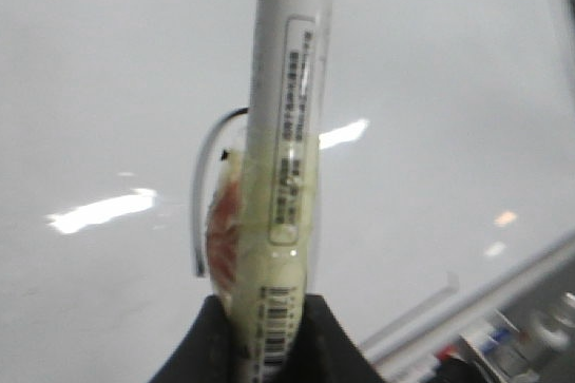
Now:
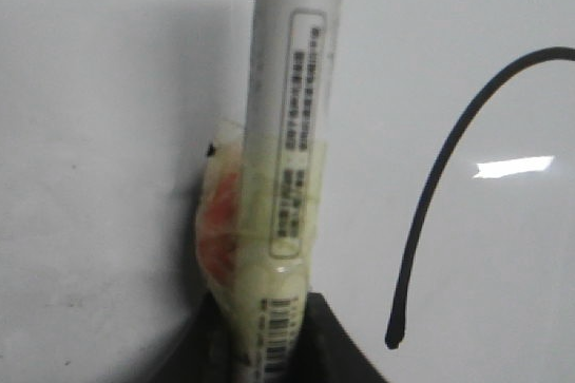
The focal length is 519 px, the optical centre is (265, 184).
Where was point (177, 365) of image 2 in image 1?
on the gripper
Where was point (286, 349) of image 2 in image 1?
moved
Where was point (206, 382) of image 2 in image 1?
on the gripper
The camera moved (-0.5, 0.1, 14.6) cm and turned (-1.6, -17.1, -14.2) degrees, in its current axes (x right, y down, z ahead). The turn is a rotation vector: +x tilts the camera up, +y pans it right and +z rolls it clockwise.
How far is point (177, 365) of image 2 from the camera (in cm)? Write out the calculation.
Same point in image 1: it moves with the camera, so can't triangulate
Depth ~ 8.3 cm
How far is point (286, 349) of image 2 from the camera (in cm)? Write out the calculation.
Same point in image 1: it moved, so can't triangulate
Depth ~ 9.3 cm
